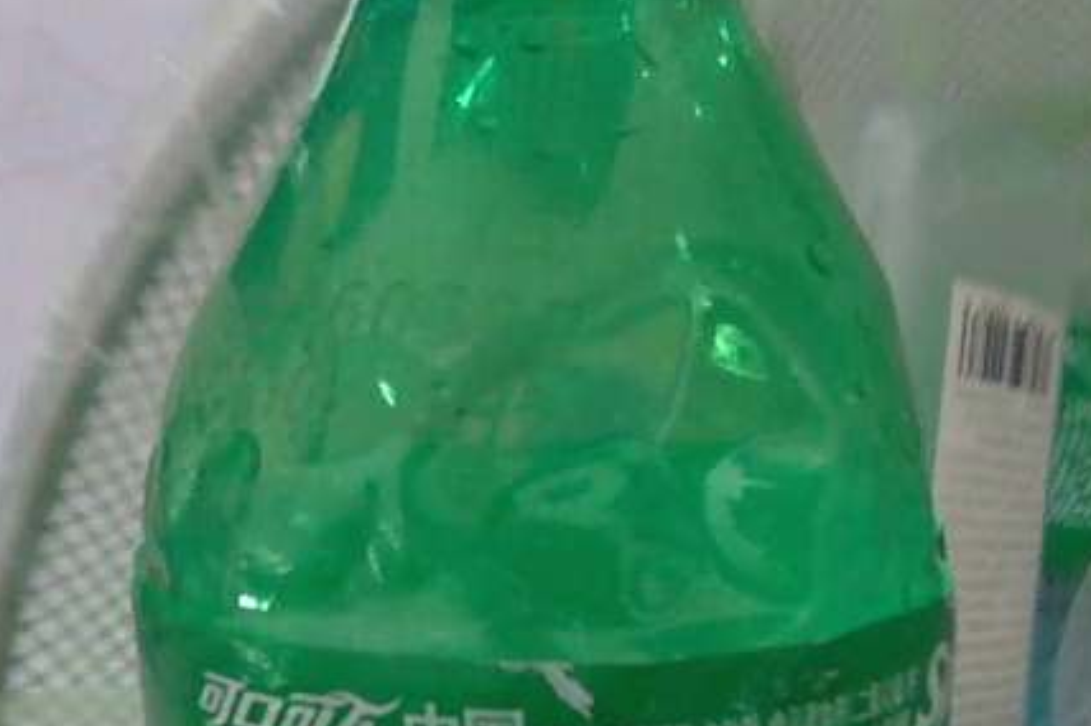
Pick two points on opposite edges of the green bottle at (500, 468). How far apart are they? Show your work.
Physical size ≈ 5.2 cm
Opposite edges: (154, 468), (921, 468)
Size in the image = 921 - 154 = 767 px
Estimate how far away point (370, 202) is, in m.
0.065
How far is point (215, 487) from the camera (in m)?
0.064
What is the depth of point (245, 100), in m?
0.124
